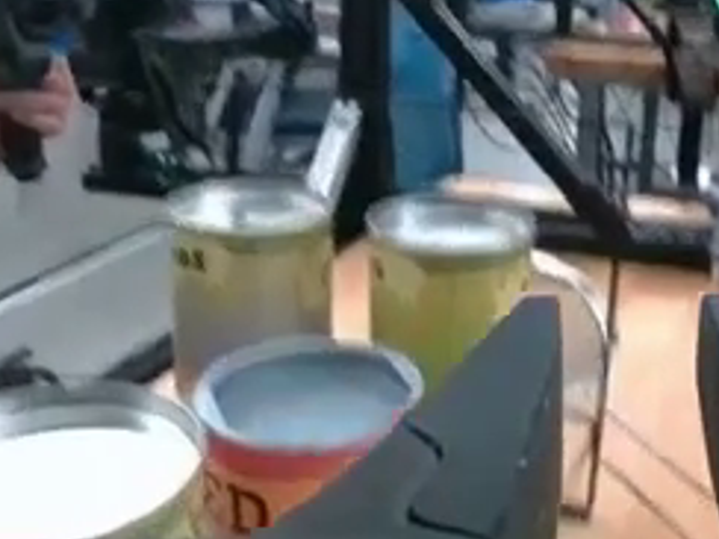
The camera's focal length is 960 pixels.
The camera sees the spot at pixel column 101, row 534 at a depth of 202 mm.
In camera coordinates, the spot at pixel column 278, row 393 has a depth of 295 mm.
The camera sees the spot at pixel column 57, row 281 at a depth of 3066 mm.
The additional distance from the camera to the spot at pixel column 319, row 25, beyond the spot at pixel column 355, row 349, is 847 mm.
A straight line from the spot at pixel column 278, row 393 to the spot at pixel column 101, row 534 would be 97 mm long.
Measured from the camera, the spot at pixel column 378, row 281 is 380 mm away.
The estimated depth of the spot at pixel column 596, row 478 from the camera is 462 mm.
